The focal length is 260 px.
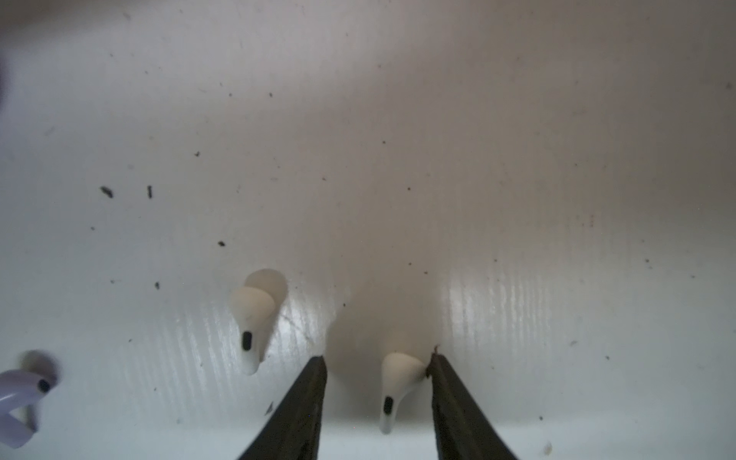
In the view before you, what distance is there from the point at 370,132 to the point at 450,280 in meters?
0.060

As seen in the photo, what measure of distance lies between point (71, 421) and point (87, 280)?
0.184ft

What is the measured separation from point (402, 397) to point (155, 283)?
10.4cm

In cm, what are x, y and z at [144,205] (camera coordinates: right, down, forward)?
(-8.5, -0.6, 9.4)

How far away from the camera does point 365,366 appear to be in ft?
0.341

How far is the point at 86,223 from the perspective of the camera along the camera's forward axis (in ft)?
0.312

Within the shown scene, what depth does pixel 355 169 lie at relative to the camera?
0.094 metres

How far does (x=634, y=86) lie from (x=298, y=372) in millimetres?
160

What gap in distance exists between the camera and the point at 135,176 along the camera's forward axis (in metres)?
0.093

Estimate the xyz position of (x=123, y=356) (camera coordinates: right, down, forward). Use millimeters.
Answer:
(-99, 49, 101)

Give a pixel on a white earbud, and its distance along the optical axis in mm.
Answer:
(398, 382), 100 mm

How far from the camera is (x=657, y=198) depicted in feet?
0.310

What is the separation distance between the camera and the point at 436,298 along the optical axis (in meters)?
0.100

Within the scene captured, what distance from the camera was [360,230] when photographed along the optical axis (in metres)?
0.097

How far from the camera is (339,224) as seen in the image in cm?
9.6
